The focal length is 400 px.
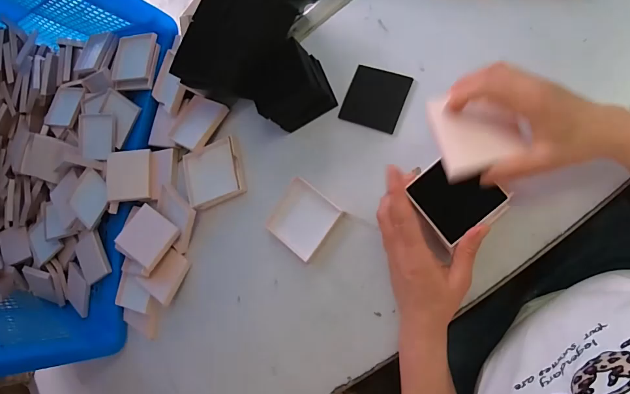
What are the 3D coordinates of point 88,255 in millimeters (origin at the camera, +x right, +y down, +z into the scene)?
(-395, 90, 608)

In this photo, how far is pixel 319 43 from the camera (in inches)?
19.91

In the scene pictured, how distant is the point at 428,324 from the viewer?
368 millimetres

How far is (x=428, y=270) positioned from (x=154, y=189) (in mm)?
428

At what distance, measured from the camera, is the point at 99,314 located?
62.0cm

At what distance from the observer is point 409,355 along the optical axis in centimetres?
38.3

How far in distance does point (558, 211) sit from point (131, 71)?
64.7cm

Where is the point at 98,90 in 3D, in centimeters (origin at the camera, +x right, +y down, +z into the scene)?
(-38.7, -18.6, 61.6)

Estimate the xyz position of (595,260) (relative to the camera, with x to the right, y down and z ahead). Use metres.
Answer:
(0.366, 0.082, 0.433)

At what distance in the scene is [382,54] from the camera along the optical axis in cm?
46.8

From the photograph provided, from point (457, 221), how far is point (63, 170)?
2.095ft

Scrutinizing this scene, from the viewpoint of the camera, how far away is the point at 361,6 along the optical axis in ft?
1.602

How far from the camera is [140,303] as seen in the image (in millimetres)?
563

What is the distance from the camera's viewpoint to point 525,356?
1.043 ft

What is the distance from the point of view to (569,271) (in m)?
0.442

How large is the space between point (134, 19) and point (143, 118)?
172mm
